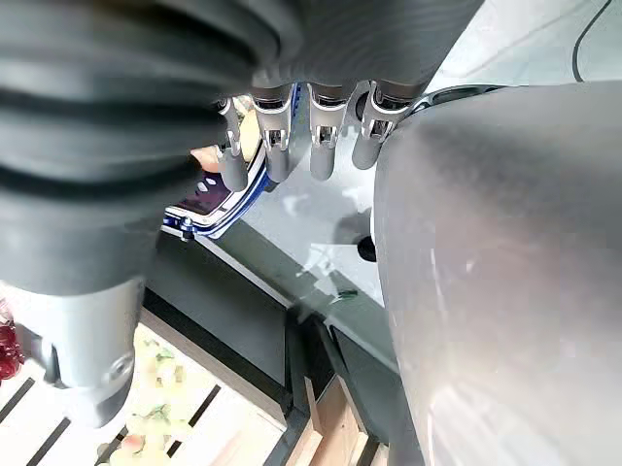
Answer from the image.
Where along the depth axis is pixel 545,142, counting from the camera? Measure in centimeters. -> About 10.3 cm from the camera.
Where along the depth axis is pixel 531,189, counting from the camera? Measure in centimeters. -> About 9.3 cm from the camera.
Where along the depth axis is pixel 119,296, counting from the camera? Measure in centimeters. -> About 5.9 cm from the camera.
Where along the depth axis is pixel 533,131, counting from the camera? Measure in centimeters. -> About 11.0 cm from the camera.
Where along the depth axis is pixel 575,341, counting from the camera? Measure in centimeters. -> About 6.8 cm from the camera.
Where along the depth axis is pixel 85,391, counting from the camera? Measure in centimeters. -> About 6.7 cm from the camera.
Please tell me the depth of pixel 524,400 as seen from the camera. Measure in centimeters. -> About 7.3 cm from the camera.
